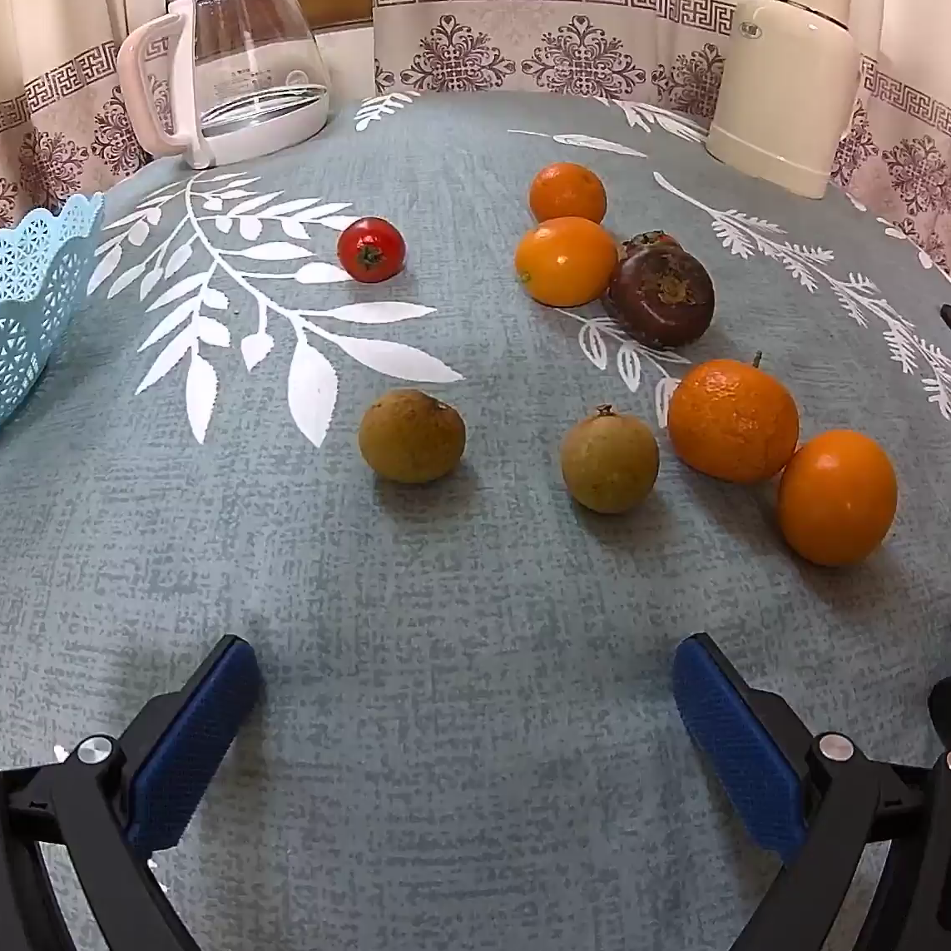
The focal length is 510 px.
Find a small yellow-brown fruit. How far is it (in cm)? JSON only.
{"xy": [413, 438], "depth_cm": 12.9}
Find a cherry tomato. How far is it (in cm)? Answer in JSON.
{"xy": [372, 250], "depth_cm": 18.9}
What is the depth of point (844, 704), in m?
0.097
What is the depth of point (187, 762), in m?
0.072
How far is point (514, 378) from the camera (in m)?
0.167
